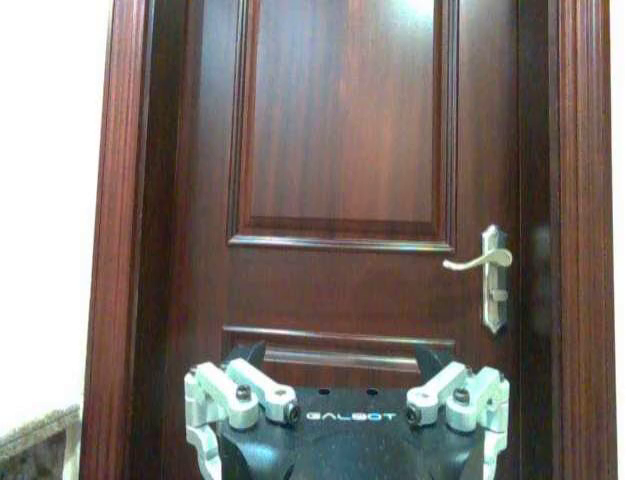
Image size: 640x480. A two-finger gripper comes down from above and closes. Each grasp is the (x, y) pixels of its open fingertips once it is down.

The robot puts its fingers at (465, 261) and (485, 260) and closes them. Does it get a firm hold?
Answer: No

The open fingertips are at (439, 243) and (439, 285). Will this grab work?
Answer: No

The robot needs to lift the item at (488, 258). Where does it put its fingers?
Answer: [[471, 251], [473, 273]]

